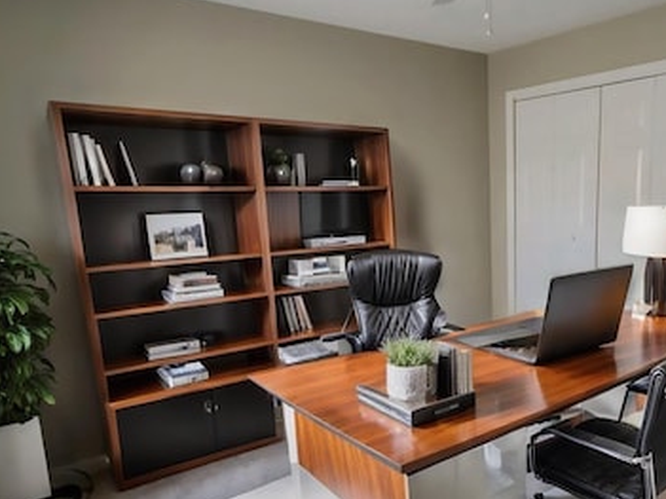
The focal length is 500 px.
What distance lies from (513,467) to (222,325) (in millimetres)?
2189

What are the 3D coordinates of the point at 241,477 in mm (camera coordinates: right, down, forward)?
(-435, 1166, 2618)

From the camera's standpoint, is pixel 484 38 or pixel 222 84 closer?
pixel 222 84

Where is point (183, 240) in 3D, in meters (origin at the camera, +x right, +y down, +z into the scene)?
(-0.79, -0.04, 2.97)

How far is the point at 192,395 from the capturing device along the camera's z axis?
2772mm

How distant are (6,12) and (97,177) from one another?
841 millimetres

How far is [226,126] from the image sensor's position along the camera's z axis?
3.02 m

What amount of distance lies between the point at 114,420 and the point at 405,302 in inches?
60.3

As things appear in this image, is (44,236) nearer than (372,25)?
Yes

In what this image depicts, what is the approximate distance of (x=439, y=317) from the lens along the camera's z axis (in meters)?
2.62

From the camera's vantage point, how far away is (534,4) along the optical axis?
3.01 metres

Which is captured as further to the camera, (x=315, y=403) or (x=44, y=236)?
(x=44, y=236)

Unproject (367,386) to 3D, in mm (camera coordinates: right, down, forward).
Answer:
(118, 426, 1535)

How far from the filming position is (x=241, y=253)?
3077mm

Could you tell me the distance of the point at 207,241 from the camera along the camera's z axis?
3107mm

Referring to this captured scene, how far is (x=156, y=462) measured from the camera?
2.71 m

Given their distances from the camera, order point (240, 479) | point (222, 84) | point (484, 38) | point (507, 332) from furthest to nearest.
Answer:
point (484, 38)
point (222, 84)
point (240, 479)
point (507, 332)

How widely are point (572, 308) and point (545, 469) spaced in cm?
57

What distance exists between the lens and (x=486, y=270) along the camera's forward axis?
4.37m

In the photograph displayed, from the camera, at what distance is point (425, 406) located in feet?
4.25

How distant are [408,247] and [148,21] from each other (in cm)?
220

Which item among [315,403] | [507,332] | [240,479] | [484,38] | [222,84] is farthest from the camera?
[484,38]

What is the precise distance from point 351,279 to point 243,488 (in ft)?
3.77
